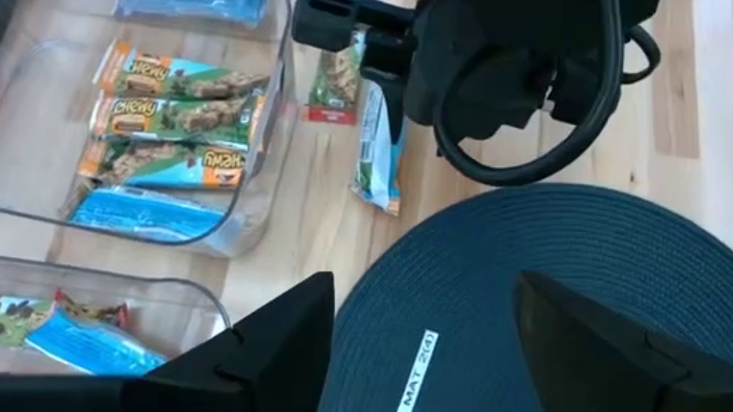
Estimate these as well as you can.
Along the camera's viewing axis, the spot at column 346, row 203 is 349 millimeters out.
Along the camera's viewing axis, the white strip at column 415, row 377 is 311 millimeters out.
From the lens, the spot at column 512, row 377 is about 310 millimeters away.
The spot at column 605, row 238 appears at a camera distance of 337 millimeters.
